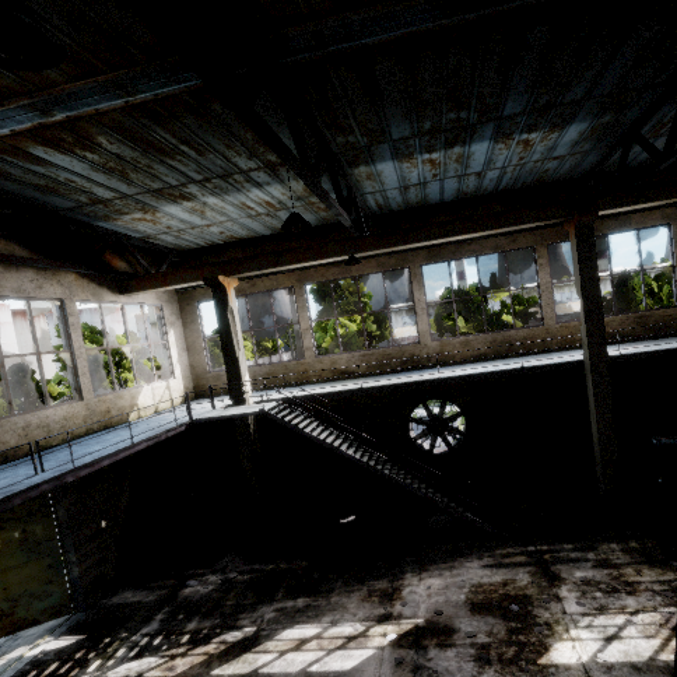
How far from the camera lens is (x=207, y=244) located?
16400 millimetres

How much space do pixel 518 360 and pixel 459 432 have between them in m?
3.22

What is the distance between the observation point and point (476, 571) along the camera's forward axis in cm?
962

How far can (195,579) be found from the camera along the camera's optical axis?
458 inches

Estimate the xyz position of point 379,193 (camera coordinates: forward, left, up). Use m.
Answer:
(13.13, -1.24, 4.19)

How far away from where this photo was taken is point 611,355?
37.8ft

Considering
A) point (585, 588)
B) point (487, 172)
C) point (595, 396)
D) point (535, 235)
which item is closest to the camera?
point (585, 588)

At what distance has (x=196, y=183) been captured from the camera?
10.8 m

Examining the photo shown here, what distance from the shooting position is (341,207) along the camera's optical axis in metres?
10.4

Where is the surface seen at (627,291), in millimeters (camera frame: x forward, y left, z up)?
(27762, -18793, 3050)

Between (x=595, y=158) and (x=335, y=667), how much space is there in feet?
45.6

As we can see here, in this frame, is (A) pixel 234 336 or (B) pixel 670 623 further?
(A) pixel 234 336

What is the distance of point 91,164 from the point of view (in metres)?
9.28

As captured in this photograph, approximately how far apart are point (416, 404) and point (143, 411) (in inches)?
342

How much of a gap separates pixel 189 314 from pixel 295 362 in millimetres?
4350

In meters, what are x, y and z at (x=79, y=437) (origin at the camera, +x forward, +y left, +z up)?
(11.72, 6.46, -2.50)

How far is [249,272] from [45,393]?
576 centimetres

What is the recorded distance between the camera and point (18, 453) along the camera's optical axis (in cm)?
1014

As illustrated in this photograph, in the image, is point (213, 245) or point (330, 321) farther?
point (330, 321)

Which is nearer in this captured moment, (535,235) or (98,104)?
(98,104)

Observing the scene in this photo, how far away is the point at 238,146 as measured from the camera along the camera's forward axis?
30.1 ft

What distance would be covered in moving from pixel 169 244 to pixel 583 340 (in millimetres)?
13307

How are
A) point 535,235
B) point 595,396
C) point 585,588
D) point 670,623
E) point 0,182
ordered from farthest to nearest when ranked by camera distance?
1. point 535,235
2. point 595,396
3. point 0,182
4. point 585,588
5. point 670,623
